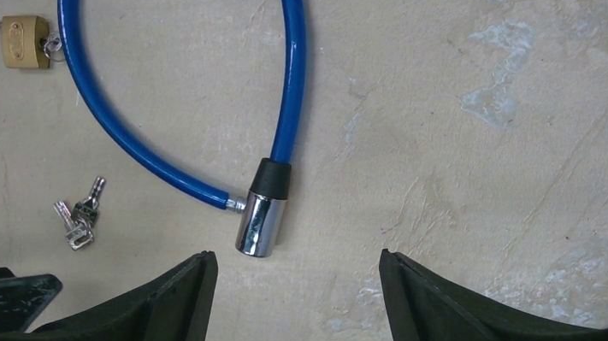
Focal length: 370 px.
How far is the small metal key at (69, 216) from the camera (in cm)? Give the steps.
Actual size ≈ 3.9 cm
Opposite edges: (62, 201), (84, 245)
Apparent size = sqrt((84 - 62)^2 + (245 - 201)^2) = 49 px
Depth = focal length * actual size / apparent size = 370 * 3.9 / 49 = 29.4 cm
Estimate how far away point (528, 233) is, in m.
0.214
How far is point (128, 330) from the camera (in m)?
0.074
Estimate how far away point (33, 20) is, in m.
0.264
